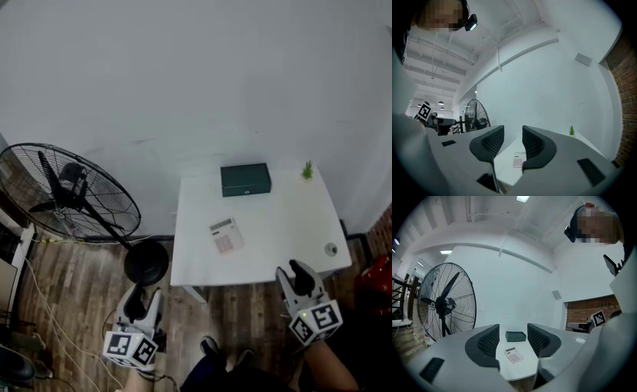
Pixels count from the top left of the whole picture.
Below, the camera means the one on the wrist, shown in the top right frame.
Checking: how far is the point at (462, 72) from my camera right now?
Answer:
Depth: 286.9 centimeters.
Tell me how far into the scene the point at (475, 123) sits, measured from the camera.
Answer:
About 73.1 centimeters from the camera.
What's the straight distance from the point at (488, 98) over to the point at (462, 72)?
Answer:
roughly 362.7 centimeters
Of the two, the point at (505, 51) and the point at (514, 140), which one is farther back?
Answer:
The more distant is the point at (505, 51).
